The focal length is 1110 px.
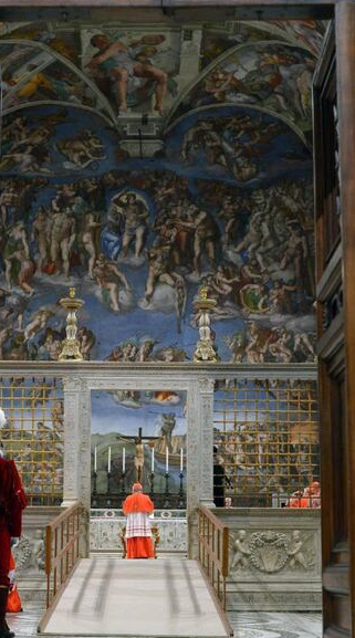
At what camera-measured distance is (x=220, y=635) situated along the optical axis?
35.1ft

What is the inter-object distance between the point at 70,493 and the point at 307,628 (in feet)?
15.8

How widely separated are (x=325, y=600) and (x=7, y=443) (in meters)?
11.8

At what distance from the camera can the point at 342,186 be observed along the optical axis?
5.29 meters

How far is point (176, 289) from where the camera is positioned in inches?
982

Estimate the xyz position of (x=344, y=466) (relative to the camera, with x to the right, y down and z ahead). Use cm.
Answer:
(85, 75, 568)

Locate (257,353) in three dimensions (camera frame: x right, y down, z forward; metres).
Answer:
(1.76, 0.76, 24.64)

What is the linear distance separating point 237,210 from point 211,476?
10.4 m

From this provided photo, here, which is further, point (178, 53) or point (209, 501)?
point (178, 53)

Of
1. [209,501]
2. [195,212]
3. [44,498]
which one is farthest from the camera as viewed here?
[195,212]

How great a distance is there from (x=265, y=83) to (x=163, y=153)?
9.52ft

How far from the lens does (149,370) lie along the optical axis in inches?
641

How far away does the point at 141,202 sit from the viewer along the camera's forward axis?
25.4m

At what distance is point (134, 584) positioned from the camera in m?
13.6

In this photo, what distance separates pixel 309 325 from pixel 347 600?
19.7 metres

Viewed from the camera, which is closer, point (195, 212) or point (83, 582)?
point (83, 582)

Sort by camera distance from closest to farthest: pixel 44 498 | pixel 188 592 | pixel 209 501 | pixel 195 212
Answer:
1. pixel 188 592
2. pixel 209 501
3. pixel 44 498
4. pixel 195 212

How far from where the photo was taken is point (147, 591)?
43.0 feet

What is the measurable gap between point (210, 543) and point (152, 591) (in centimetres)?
170

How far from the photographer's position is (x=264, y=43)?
73.5ft

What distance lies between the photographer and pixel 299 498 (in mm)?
15861

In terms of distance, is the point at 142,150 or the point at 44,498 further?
the point at 142,150

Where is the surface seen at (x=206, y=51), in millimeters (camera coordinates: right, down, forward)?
(591, -5510, 23009)
